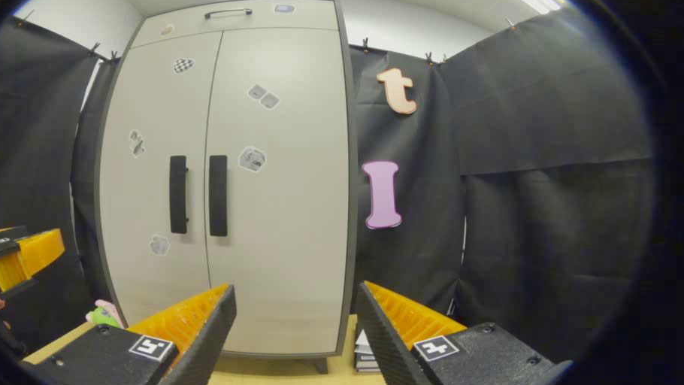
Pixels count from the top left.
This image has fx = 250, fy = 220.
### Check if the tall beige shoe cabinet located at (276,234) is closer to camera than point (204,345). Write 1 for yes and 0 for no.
0

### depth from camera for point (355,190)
41.8 centimetres.

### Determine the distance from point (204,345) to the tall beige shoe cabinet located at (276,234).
Around 32.4 centimetres, point to point.

